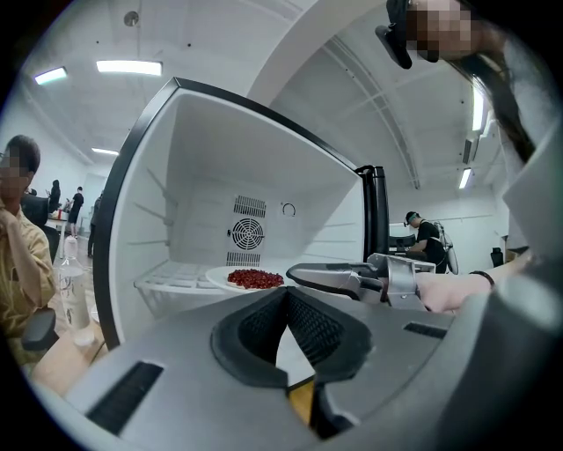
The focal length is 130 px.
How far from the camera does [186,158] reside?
203 millimetres

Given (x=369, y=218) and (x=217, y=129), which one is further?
(x=369, y=218)

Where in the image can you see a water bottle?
(68,273)

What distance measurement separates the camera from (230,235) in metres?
0.317

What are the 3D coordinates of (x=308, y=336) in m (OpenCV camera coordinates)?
(0.018, 0.078, 0.075)

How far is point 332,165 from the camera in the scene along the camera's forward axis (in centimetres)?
24.4

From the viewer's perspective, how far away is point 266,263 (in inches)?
14.33

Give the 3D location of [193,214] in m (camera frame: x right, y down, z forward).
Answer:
(-0.208, -0.022, 0.274)

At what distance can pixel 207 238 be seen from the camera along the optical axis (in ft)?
0.945

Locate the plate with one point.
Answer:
(220, 278)

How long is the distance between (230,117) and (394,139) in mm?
3373

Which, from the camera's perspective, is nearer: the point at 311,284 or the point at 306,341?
the point at 306,341

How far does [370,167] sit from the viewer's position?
264 mm

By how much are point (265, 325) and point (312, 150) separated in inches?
9.68

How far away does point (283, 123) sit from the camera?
17.2 cm

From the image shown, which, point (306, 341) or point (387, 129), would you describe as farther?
point (387, 129)

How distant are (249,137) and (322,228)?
27.5 centimetres

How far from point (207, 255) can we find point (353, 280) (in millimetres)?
300

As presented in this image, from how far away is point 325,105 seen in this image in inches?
64.71
